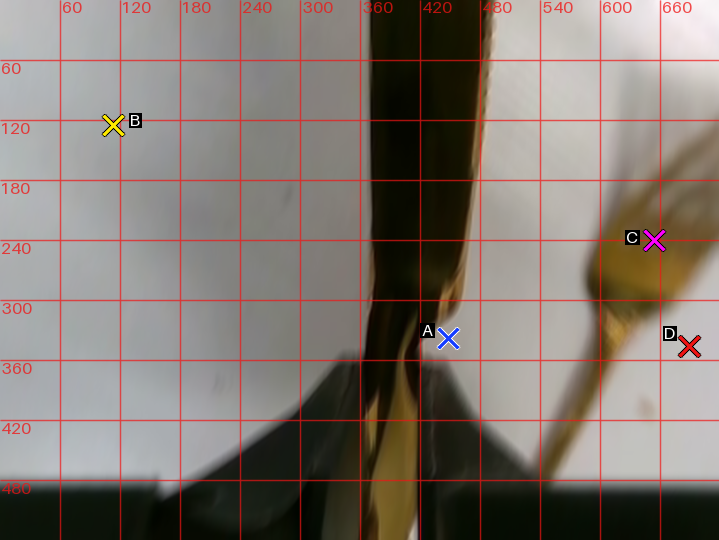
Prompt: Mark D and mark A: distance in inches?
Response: 2.5

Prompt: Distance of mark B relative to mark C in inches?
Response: 4.9

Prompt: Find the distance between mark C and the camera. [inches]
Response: 5.8

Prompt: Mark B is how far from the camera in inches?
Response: 6.0

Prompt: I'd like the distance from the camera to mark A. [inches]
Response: 6.7

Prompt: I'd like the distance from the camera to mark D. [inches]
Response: 6.4

